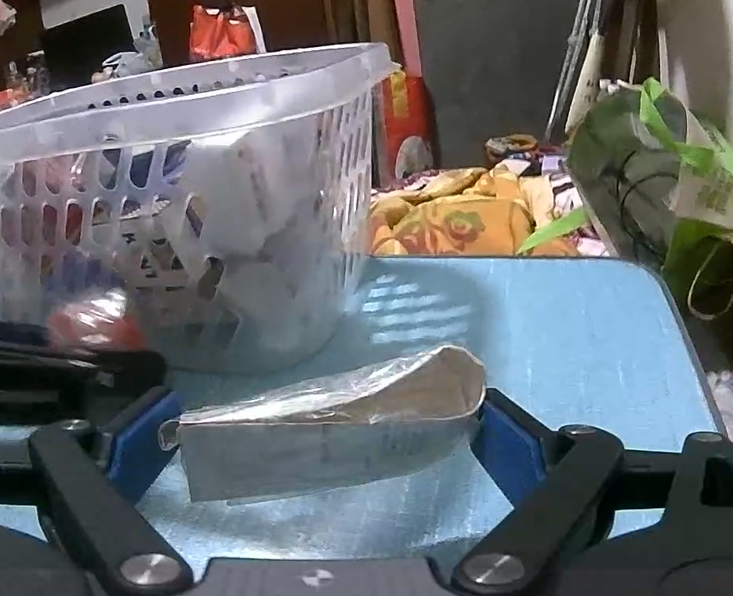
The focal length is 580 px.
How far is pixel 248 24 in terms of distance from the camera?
217.4 cm

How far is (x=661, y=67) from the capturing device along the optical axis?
1.27m

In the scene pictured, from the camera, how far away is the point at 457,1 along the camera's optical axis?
2.33 m

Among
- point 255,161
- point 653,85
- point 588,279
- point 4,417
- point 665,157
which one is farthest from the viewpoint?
point 665,157

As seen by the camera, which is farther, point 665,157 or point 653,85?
point 665,157

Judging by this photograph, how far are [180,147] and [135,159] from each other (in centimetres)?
2.2

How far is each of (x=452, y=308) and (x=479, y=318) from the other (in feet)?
0.06

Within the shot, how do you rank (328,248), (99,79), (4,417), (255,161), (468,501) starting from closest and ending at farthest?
(4,417), (468,501), (255,161), (328,248), (99,79)

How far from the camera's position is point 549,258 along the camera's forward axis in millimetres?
341

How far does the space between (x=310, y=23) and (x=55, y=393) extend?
2.32 meters

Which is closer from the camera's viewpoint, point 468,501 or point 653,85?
point 468,501

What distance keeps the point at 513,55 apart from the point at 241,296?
2.50 metres

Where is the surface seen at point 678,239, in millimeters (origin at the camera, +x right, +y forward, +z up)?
(403, 675, 69)

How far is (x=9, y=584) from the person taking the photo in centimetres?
4.8

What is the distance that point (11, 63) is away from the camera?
265.4 centimetres

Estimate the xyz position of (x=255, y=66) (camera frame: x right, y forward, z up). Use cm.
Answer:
(-7.2, 36.0, 15.2)

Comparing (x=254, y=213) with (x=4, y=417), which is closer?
(x=4, y=417)

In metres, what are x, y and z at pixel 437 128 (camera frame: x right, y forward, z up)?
(0.334, 2.604, 0.775)

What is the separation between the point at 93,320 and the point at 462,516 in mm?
167

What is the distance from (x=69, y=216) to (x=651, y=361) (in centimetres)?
27.1

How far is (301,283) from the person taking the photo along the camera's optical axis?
0.837ft

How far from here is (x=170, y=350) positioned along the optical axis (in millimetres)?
274

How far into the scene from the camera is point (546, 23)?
230.5cm
